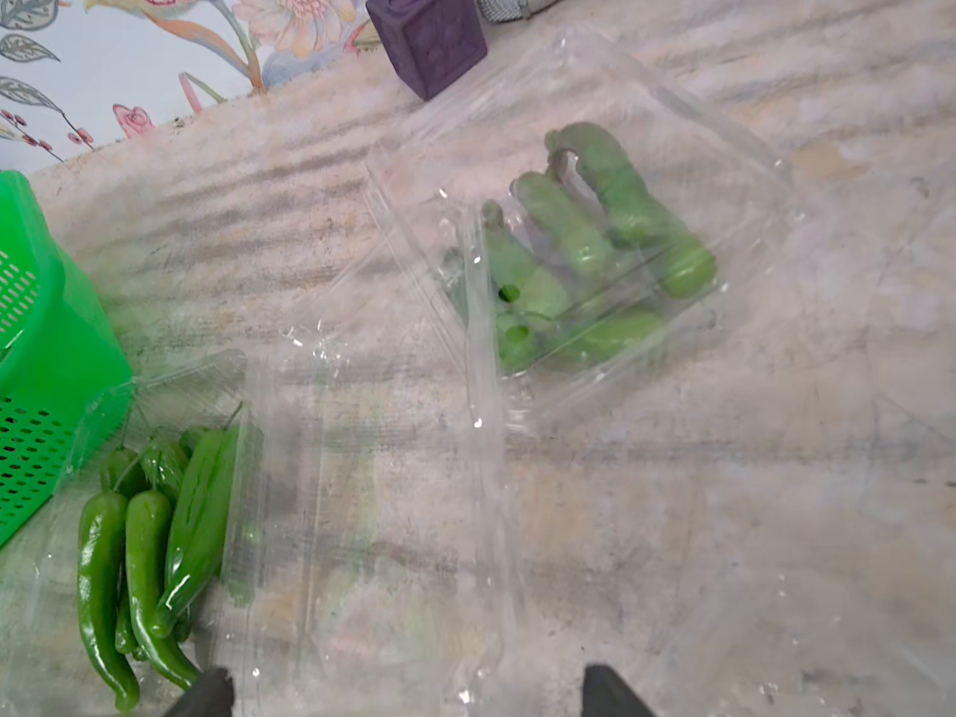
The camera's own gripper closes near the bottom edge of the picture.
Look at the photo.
Query: Determine whether the gripper is lined up with the container located at (635, 219) to a tolerance of 2 inches.
Result: No
Query: how far left-right is the dark purple cube relative to the hand
Tell me briefly.
Result: Maybe 0.4 inches right.
Query: How far ahead, along the approach direction, is the container located at (635, 219) from the gripper fingers? Tell me briefly.
Result: It's 6.9 inches.
Query: how far forward along the gripper's pointing direction is the dark purple cube relative to the finger tips
Tell me briefly.
Result: Estimated 14.1 inches.
